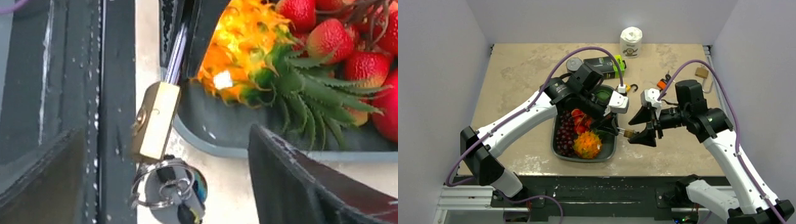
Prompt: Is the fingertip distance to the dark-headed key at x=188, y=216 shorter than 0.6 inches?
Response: Nope.

